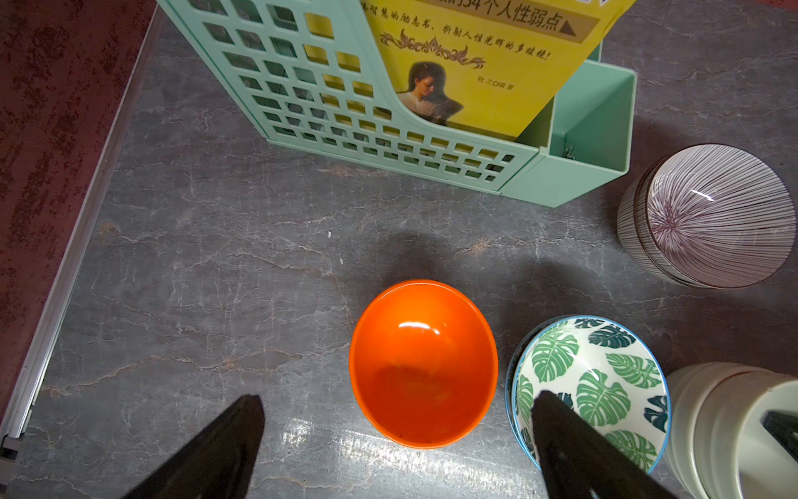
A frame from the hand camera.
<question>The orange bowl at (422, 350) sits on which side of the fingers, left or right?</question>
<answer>Right.</answer>
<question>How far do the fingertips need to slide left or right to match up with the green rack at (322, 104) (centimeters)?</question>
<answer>Left 5.8 cm.</answer>
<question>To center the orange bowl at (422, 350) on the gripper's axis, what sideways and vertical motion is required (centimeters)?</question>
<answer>Right 2.3 cm, down 10.3 cm.</answer>
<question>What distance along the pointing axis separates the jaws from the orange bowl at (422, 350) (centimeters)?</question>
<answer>About 12.3 cm.</answer>
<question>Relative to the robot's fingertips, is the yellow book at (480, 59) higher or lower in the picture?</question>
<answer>Higher.</answer>
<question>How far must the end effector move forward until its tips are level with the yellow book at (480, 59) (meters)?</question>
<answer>About 0.135 m.</answer>
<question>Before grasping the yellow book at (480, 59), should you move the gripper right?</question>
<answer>Yes.</answer>
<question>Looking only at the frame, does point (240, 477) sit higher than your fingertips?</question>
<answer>No.</answer>
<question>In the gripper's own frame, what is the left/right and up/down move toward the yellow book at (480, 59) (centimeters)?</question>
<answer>Right 5.1 cm, up 10.6 cm.</answer>
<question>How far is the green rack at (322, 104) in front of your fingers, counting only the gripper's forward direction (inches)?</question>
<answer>About 7.1 in.</answer>
